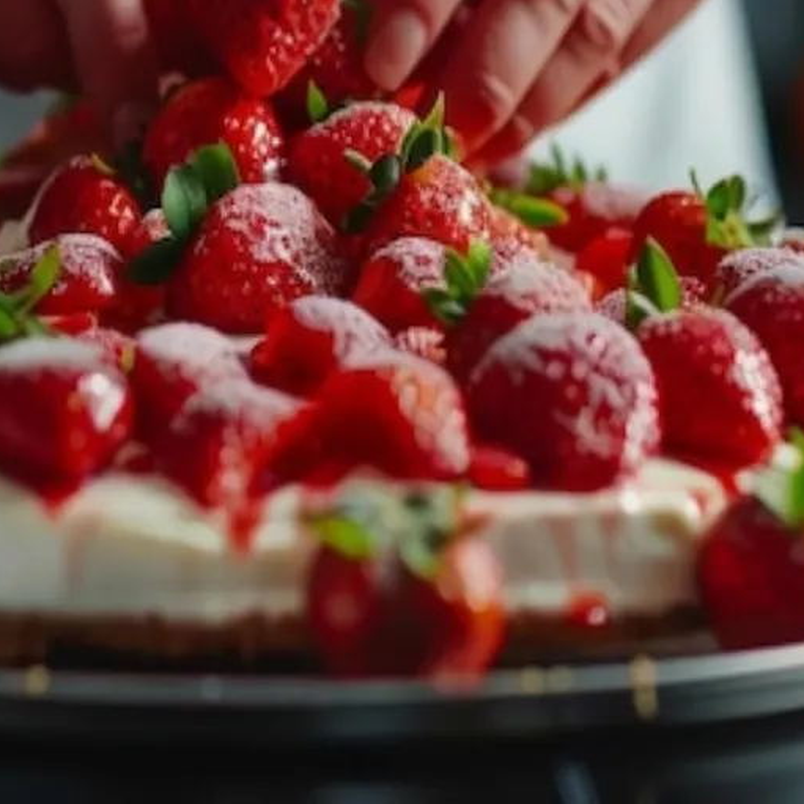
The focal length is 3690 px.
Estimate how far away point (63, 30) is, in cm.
86.4
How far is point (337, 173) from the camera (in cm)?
80.9
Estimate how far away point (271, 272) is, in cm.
76.7
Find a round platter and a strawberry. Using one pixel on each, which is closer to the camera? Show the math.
Round platter: at (128, 700), depth ~ 63.3 cm
Strawberry: at (704, 372), depth ~ 71.9 cm
Depths: 63.3 < 71.9
Closer: round platter
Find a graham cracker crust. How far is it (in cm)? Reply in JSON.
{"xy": [261, 633], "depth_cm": 68.7}
